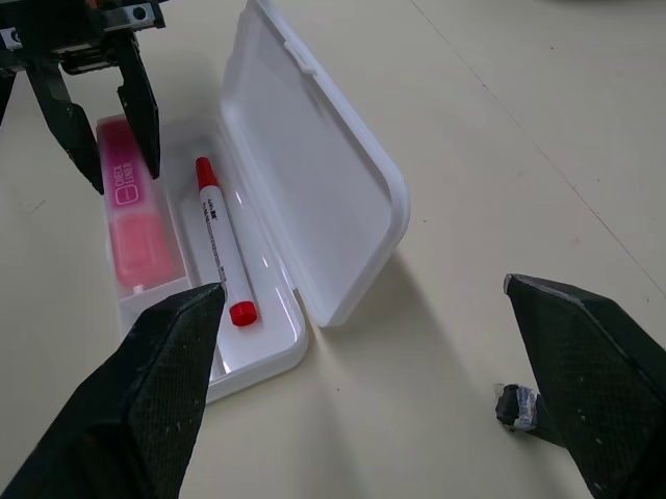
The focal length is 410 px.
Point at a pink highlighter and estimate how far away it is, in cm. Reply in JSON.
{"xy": [142, 259], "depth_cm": 21.0}
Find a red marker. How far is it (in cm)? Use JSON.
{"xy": [223, 241], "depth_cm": 22.8}
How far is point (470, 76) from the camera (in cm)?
34.1
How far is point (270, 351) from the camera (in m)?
0.20
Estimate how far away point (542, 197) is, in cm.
26.6
